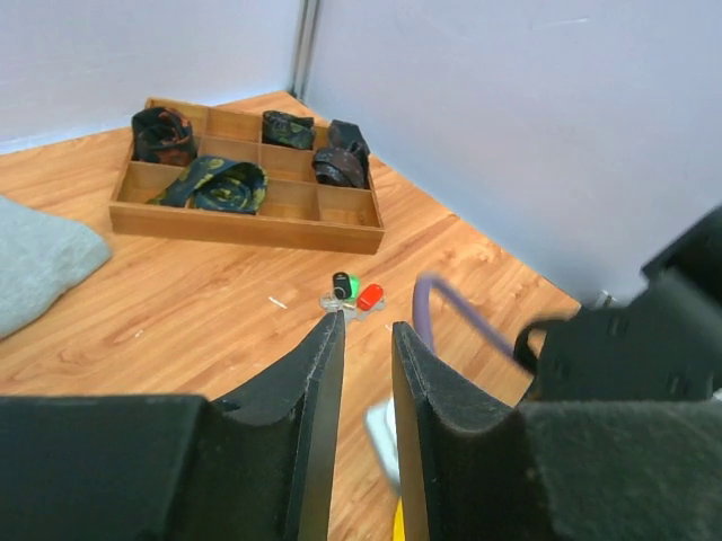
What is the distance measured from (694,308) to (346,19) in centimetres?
82.5

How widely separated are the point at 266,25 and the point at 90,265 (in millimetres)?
551

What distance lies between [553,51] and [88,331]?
0.69 metres

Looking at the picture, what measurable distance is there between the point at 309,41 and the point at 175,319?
2.115 ft

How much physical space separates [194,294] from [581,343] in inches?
17.74

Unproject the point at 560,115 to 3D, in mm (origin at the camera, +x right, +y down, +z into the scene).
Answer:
(288, -239, 656)

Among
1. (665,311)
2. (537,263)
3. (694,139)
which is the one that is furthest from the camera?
(537,263)

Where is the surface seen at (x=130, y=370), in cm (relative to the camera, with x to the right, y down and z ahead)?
(-23.8, 9.6, 43.8)

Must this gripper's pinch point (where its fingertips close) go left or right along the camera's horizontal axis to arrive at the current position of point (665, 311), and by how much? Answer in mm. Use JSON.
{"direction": "right", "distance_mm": 107}

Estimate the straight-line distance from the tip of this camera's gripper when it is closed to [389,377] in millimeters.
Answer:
380

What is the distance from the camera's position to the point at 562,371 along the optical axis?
0.567ft

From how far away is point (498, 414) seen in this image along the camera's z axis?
0.240ft

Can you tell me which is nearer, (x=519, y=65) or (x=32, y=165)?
(x=32, y=165)

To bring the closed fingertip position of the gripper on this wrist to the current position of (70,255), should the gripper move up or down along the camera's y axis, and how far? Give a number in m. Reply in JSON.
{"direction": "up", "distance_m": 0.040}

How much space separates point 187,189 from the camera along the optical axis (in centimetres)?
55.2

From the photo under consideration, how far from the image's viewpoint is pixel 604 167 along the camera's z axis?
2.132ft

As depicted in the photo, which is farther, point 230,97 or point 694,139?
point 230,97

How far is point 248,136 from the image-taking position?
2.404 feet

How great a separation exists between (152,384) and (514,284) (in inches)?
20.48

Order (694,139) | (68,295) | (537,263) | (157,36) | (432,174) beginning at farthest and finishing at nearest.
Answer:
(432,174) > (537,263) > (157,36) > (694,139) > (68,295)

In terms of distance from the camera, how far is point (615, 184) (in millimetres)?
652

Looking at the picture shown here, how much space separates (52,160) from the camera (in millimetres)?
598

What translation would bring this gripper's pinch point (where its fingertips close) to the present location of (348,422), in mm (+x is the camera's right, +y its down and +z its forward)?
(-20, 137, 314)

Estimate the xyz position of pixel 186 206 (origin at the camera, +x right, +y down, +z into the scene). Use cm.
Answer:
(-22.7, -8.5, 55.0)

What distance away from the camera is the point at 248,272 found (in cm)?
56.2

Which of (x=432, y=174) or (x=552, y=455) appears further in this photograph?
(x=432, y=174)

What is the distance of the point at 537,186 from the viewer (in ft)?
2.38
